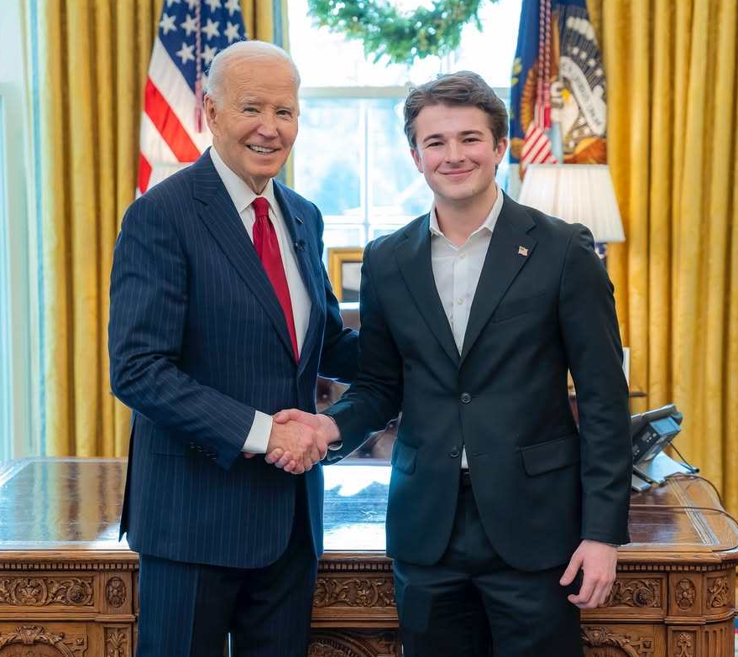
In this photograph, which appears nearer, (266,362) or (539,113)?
(266,362)

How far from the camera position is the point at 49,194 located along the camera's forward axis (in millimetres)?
4479

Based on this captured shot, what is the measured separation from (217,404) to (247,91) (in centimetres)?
57

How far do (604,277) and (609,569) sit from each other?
50 centimetres

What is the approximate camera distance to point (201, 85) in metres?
4.47

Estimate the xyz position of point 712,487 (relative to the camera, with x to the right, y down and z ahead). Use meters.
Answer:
(0.87, 0.40, 2.67)

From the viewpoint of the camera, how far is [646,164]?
4495 mm

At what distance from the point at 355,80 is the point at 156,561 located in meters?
3.31

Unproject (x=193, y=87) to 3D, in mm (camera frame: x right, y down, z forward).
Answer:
(-735, -1010, 4479)

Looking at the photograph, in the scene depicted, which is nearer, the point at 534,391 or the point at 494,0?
the point at 534,391

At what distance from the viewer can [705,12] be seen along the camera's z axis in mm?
4385

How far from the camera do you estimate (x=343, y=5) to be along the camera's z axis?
4564 millimetres

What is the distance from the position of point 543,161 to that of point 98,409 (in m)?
2.17

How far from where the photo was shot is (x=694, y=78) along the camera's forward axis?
14.5ft

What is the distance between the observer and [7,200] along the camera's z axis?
4.68m

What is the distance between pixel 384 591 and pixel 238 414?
0.62 m

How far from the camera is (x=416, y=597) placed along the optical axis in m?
1.86

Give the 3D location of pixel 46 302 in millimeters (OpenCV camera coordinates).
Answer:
(-1366, -110, 4518)

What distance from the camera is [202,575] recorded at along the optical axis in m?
1.89

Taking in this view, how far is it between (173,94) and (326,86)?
27.9 inches

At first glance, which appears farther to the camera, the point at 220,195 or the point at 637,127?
the point at 637,127
